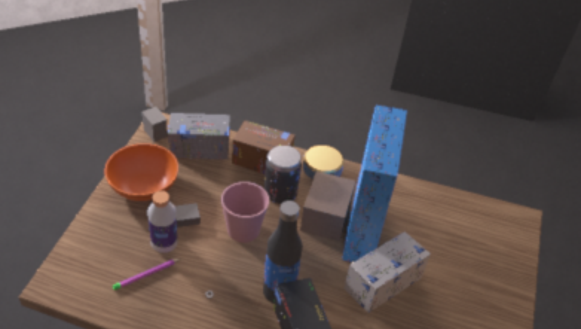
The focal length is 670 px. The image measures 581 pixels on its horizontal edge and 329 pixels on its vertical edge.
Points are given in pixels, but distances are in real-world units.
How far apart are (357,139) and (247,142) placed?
1452 millimetres

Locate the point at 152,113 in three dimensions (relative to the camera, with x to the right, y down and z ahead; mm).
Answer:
(-314, -115, 1489)

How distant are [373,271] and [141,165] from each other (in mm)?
552

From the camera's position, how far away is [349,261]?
1303mm

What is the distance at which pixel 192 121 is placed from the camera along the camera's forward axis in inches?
57.16

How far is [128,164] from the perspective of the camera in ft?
4.64

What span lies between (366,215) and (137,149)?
20.64 inches

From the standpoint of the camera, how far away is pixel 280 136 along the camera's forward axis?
1438 mm

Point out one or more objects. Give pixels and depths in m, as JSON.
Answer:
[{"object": "bowl", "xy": [141, 171], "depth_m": 1.421}, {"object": "block", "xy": [155, 124], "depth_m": 1.467}, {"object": "can", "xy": [323, 161], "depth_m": 1.449}, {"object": "box", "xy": [327, 206], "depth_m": 1.306}]

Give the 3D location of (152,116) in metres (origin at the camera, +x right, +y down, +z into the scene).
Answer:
(-0.312, -0.107, 1.481)

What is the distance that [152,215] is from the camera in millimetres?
1214

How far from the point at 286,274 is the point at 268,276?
3.9 centimetres

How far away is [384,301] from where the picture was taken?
4.069 feet

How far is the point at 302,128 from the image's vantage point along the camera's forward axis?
111.88 inches

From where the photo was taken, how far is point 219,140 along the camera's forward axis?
4.716 ft
